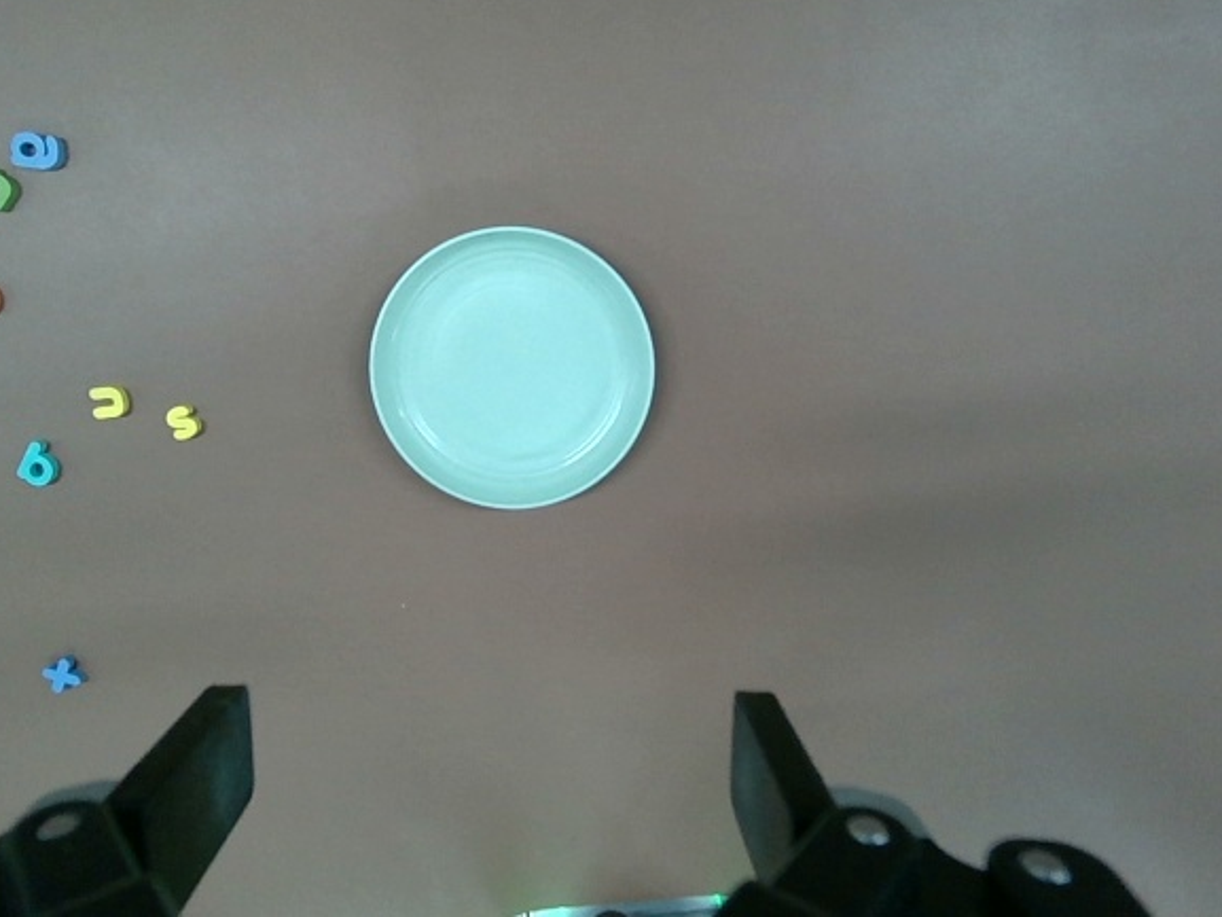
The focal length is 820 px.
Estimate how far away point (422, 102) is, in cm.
56.6
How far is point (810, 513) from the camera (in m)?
0.615
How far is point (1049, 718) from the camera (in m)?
0.643
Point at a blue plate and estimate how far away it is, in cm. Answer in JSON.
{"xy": [513, 365], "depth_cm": 59.3}
